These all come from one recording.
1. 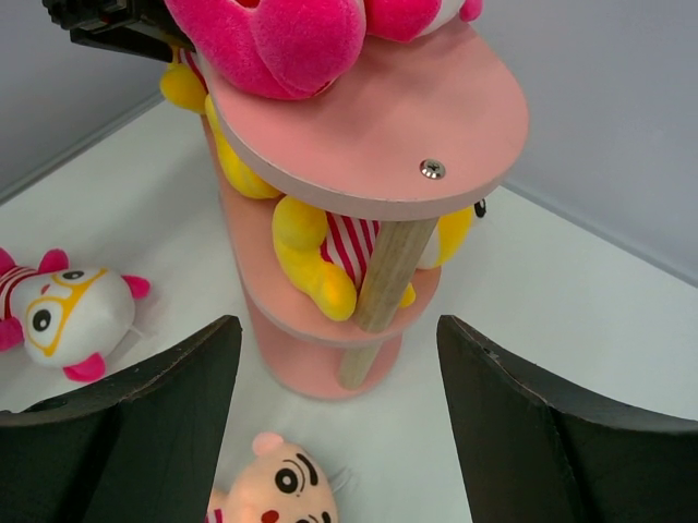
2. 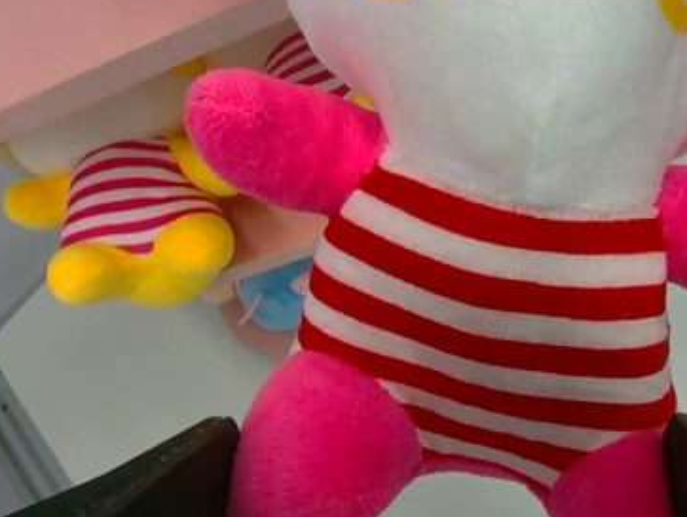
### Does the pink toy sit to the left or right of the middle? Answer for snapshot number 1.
left

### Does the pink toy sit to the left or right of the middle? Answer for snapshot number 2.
right

